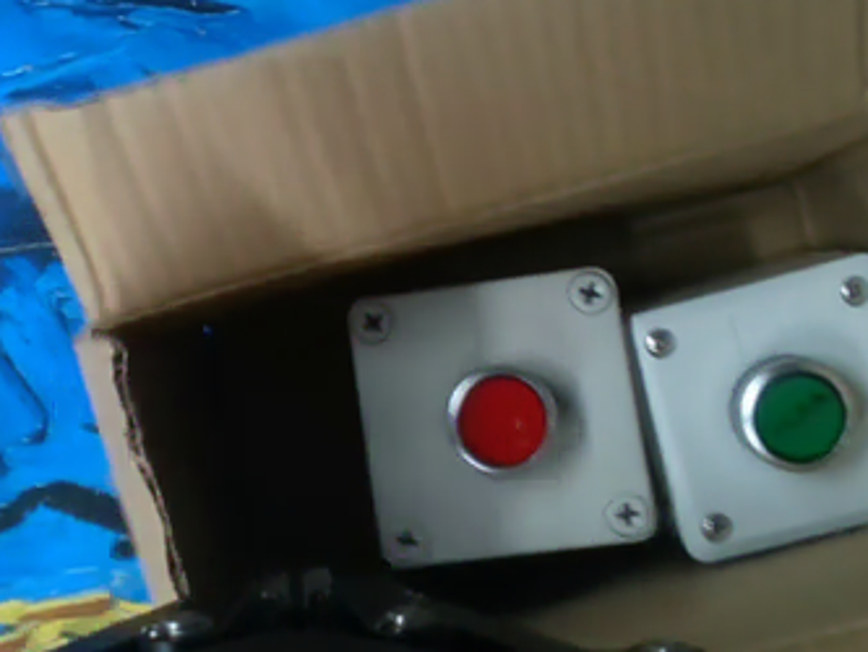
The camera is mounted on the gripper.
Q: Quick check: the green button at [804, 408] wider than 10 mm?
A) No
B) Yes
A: B
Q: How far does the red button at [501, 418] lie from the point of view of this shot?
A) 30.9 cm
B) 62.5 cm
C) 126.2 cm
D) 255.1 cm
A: A
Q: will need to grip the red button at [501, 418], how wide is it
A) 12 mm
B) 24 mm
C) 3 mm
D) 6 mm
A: B
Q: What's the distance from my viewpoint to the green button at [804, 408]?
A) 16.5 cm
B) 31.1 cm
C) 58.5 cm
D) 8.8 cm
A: B
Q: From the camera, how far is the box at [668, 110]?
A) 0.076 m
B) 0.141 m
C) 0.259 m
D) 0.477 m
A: C
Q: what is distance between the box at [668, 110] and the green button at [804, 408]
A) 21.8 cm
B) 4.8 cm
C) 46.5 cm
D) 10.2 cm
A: D
